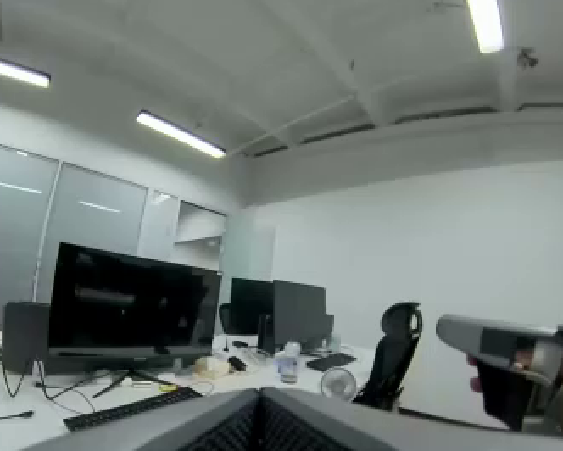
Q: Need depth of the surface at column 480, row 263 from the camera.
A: 2.12m
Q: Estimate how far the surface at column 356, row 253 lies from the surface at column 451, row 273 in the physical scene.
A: 1.05m
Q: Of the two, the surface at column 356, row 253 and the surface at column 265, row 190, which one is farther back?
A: the surface at column 265, row 190
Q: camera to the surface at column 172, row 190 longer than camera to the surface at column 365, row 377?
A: yes
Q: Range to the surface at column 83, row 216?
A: 2.50m
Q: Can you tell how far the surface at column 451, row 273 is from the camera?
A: 2.25m
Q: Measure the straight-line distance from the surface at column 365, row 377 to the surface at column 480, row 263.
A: 1.79m
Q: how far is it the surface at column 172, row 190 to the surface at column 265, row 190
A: 1.53m
